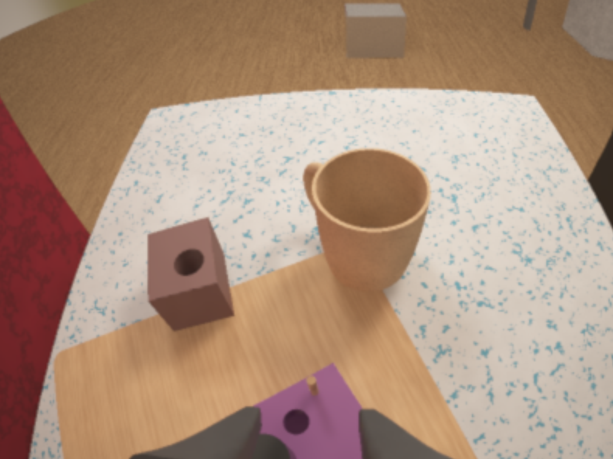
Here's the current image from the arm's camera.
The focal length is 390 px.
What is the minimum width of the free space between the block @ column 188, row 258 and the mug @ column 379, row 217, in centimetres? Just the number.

7.9

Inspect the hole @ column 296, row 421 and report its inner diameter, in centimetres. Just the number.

1.8

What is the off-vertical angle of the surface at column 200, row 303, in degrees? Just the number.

0

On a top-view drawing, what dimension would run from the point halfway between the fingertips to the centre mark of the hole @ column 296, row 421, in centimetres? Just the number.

2.0

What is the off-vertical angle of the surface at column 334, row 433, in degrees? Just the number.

90

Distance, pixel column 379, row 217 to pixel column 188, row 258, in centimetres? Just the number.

16.5

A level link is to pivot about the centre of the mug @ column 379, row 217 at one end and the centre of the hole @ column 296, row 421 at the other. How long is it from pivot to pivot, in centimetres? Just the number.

15.2

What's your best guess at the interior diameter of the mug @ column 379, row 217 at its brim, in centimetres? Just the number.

7.7

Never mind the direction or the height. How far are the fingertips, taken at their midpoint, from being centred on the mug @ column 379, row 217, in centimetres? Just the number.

15.9

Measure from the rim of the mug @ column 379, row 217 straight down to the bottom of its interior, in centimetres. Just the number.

8.2

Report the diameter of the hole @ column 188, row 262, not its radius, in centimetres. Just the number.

2.4

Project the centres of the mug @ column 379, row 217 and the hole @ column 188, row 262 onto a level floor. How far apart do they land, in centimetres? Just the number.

13.9

